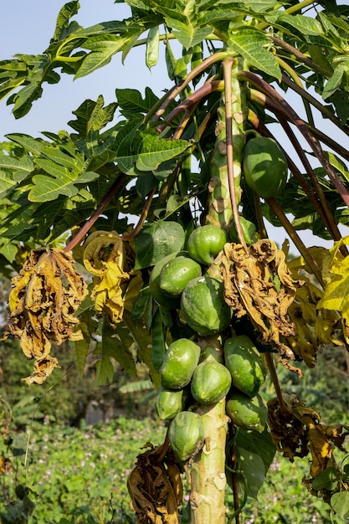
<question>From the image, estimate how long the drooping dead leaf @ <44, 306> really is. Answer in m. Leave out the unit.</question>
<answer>0.34</answer>
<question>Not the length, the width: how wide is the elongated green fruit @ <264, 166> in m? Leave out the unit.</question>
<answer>0.12</answer>
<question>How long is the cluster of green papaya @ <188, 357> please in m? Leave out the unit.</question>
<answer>0.53</answer>
